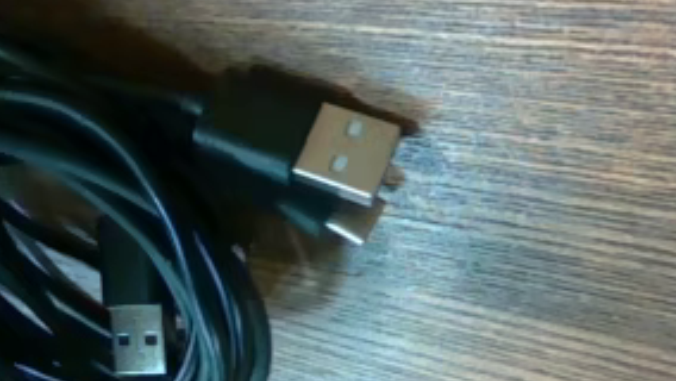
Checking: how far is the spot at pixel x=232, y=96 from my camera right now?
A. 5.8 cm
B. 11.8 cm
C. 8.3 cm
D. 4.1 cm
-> B
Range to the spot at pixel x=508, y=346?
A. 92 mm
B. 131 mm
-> B
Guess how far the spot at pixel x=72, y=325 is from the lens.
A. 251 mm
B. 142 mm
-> B
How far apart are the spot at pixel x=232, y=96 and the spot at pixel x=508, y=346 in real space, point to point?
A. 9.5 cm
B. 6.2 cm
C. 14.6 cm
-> B
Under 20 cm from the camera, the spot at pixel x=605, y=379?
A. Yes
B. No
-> A
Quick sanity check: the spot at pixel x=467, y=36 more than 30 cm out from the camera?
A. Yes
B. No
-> B
